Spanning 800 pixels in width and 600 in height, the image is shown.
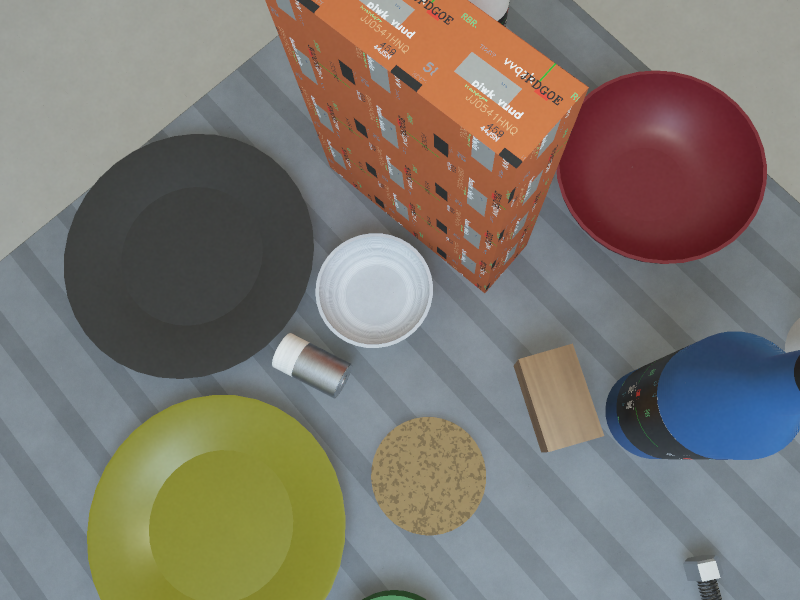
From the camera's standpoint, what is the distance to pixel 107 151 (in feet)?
5.67

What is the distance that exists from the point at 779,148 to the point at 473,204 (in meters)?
1.46

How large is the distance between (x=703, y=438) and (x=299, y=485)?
1.080 ft

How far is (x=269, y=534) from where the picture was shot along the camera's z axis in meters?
0.59

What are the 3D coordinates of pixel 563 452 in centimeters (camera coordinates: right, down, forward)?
(13.8, 12.9, 59.8)

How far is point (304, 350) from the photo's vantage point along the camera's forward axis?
0.60 meters

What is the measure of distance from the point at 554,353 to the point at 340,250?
0.671 feet

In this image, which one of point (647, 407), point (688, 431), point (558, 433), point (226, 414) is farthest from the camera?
point (226, 414)

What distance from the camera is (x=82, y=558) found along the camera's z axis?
603 millimetres

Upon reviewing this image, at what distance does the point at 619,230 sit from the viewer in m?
0.63

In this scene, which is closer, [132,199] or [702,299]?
[702,299]

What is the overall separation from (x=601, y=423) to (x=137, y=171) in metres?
0.48

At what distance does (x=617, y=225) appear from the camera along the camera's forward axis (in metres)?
0.63

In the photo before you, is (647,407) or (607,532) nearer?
(647,407)

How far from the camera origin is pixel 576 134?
63.1cm

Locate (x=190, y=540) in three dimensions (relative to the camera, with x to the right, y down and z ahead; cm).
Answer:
(-17.7, 20.3, 59.7)

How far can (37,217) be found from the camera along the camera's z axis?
5.578 ft
